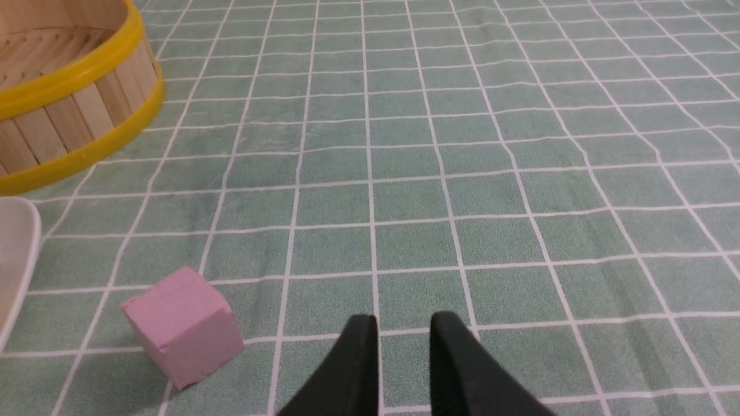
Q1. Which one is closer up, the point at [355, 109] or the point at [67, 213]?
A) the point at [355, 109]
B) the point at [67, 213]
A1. B) the point at [67, 213]

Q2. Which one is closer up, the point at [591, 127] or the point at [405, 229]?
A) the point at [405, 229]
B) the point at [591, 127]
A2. A) the point at [405, 229]

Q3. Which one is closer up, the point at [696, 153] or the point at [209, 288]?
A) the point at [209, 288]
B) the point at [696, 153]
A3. A) the point at [209, 288]

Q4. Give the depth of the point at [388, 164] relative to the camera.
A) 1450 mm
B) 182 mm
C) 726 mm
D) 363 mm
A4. D) 363 mm

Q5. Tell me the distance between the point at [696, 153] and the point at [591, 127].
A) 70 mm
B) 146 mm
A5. A) 70 mm

